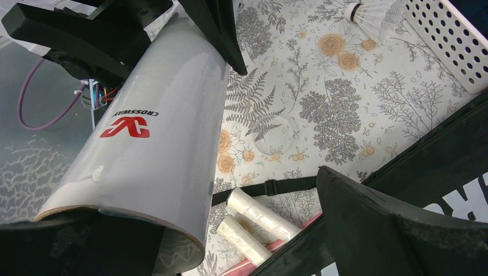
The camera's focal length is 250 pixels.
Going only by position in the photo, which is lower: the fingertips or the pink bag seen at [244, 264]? the pink bag seen at [244, 264]
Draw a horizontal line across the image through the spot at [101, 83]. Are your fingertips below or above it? below
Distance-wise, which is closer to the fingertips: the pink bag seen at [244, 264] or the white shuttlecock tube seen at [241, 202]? the white shuttlecock tube
